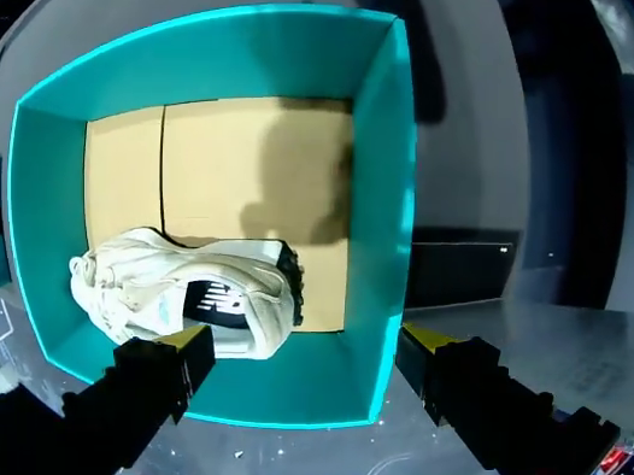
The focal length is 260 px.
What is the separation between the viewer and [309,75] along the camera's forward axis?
19.4cm

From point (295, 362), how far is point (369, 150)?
213 mm

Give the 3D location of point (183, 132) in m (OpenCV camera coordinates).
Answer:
(-0.149, -0.118, 0.240)

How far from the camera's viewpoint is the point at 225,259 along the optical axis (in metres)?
0.21

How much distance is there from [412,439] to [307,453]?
0.698 feet

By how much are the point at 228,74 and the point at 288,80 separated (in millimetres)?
56

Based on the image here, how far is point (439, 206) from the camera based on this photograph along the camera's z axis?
0.913ft

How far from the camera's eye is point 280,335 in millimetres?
175

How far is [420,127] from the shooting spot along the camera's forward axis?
0.26m

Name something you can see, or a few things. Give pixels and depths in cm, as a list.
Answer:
- box (379,192): 17.6 cm

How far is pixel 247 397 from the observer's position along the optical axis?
187 millimetres

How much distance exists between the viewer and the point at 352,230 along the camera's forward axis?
0.26 meters

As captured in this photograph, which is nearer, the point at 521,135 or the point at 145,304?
the point at 145,304

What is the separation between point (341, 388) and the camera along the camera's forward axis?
0.20 meters

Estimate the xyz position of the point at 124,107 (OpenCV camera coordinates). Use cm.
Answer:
(-23.0, -15.5, 21.0)

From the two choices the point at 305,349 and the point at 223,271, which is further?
the point at 305,349

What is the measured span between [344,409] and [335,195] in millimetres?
207

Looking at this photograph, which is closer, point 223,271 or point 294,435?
point 223,271
